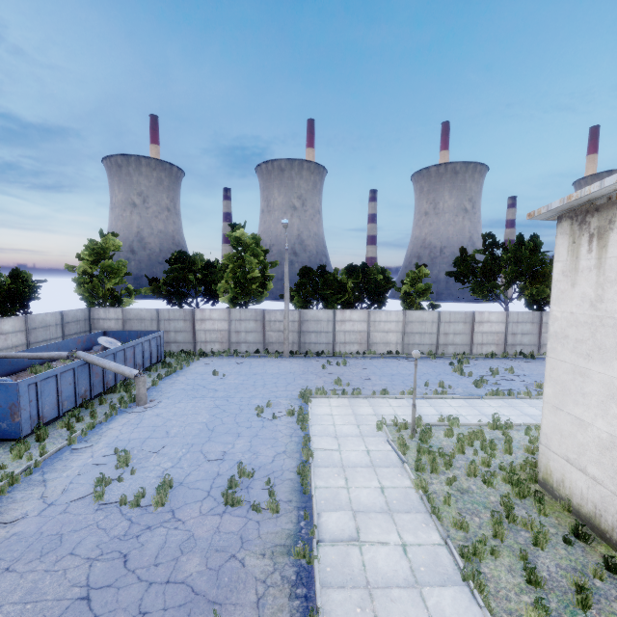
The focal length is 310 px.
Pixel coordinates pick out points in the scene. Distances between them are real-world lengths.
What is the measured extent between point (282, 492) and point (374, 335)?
1832 cm

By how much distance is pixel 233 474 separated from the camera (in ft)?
29.1

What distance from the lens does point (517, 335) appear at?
26.0m

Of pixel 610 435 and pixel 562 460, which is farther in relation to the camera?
pixel 562 460

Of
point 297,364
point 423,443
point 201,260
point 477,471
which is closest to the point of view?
point 477,471

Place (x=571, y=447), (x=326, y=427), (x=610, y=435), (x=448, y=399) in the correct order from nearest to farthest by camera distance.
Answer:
(x=610, y=435)
(x=571, y=447)
(x=326, y=427)
(x=448, y=399)

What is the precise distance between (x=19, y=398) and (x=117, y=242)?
19.8 meters

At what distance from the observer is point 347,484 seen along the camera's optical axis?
9281 mm

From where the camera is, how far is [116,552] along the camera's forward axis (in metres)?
6.88

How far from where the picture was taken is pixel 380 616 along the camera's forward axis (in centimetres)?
562

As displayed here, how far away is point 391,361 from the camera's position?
78.3ft

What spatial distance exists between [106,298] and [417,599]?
28.9 metres

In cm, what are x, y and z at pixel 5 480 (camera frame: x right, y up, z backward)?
(-891, -506, -907)

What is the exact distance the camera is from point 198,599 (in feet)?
19.1

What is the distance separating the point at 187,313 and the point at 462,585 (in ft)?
77.7

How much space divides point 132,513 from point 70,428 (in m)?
6.69

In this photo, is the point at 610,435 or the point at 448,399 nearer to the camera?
the point at 610,435

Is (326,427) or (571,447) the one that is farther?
(326,427)

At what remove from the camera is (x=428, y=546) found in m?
7.14

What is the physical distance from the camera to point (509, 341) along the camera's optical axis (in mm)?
26078

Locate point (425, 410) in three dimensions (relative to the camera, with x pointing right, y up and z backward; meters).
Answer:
(5.59, -4.86, -14.73)

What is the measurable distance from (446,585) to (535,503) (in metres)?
4.13

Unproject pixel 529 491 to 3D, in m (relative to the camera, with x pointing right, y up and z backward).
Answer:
(6.31, -5.21, -8.80)
